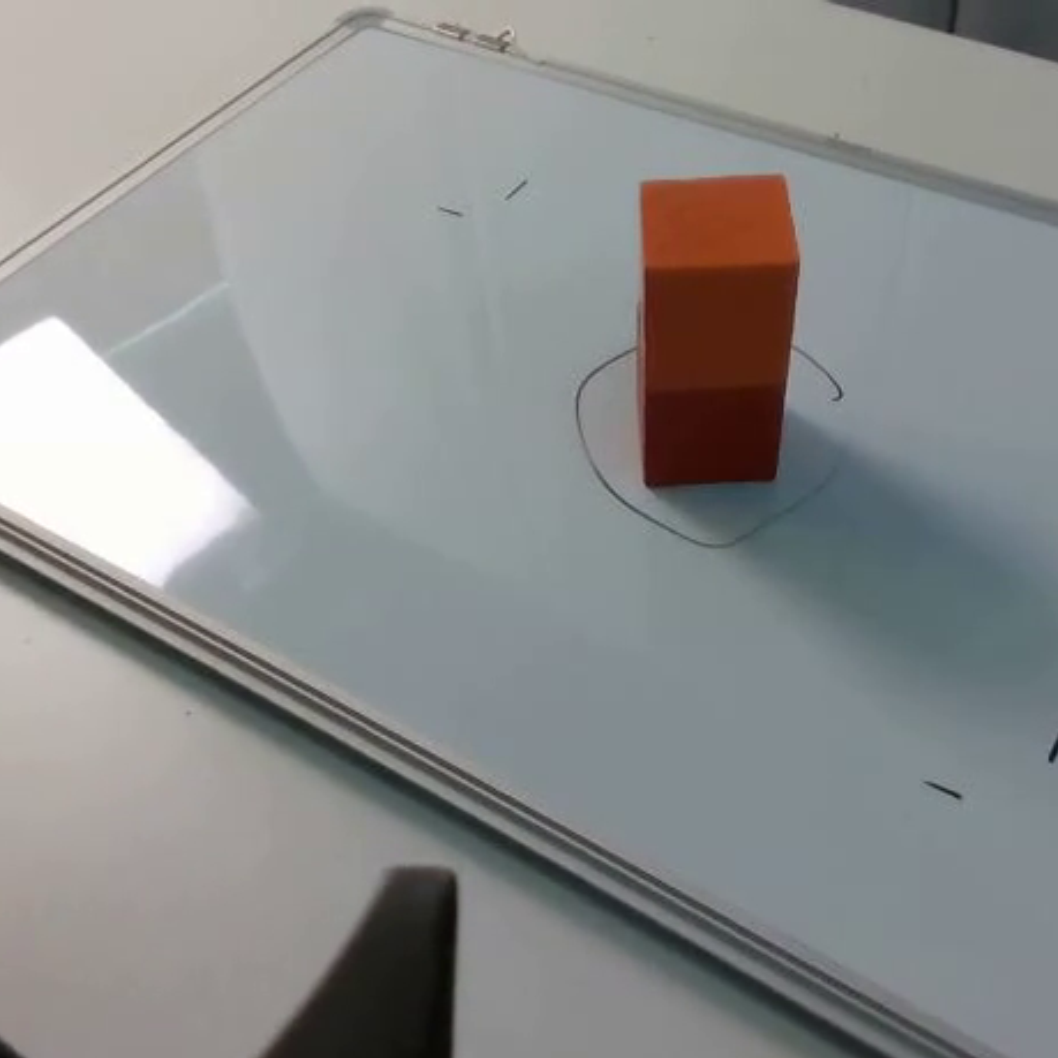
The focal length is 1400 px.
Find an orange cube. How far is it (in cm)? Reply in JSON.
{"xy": [722, 254], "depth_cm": 44.6}
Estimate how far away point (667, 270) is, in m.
0.45
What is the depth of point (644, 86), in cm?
72.0
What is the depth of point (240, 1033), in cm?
40.2
